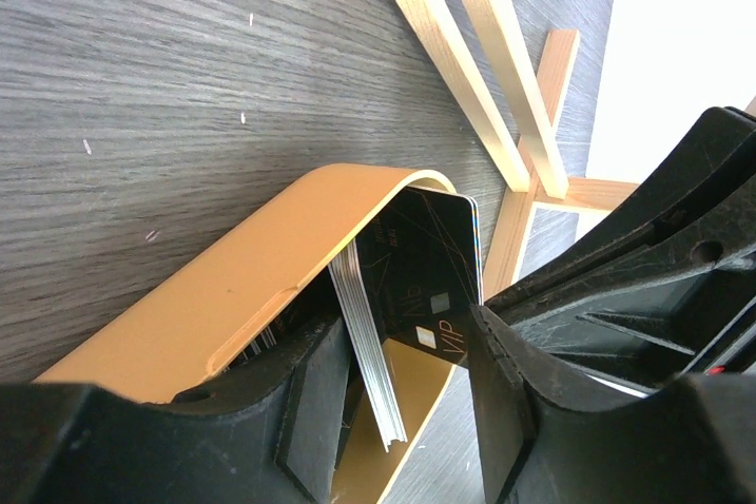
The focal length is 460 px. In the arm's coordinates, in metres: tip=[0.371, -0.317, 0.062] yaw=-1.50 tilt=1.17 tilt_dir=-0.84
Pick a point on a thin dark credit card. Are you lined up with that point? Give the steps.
Thin dark credit card: pixel (419, 241)
Going straight down, the gripper lands at: (305, 289)
Error right in the image ≈ 0.019 m
Error up in the image ≈ 0.018 m
Image right, in the arm's axes = (cos(yaw), sin(yaw)) = (cos(-1.50), sin(-1.50)) = (0.071, -0.997)
Image up, in the arm's axes = (-sin(yaw), cos(yaw)) = (0.997, 0.071)
Move = error right · image right + error up · image up = 0.019 · (0.071, -0.997) + 0.018 · (0.997, 0.071) = (0.019, -0.018) m
Goal = tip + move = (0.371, -0.317) + (0.019, -0.018) = (0.390, -0.335) m
Distance to move = √(0.019² + (-0.018)²) = 0.026 m
Lined up (within 0.02 m)? 0.026 ≥ 0.02, so no
